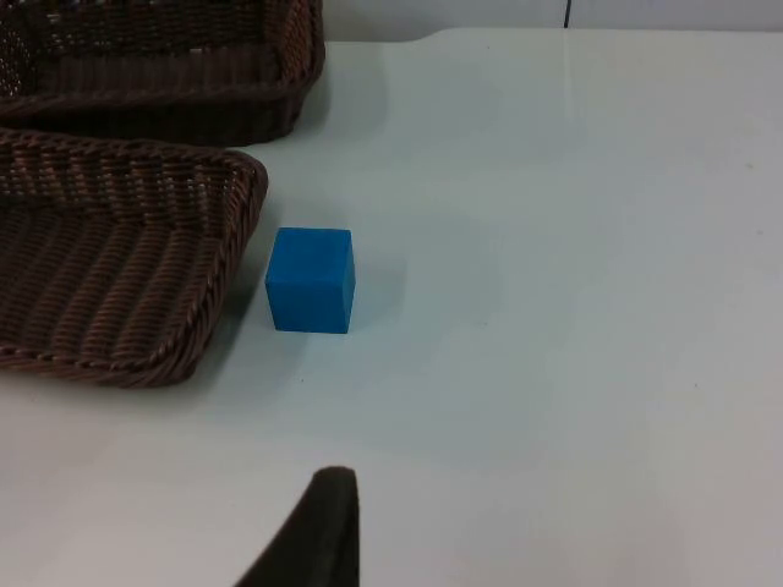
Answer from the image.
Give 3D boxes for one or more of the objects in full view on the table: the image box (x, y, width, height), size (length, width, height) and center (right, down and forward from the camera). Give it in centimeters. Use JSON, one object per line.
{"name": "blue cube", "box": [265, 227, 90, 107], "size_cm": [5.1, 4.8, 5.0], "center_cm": [-4.9, -0.6, 49.1]}

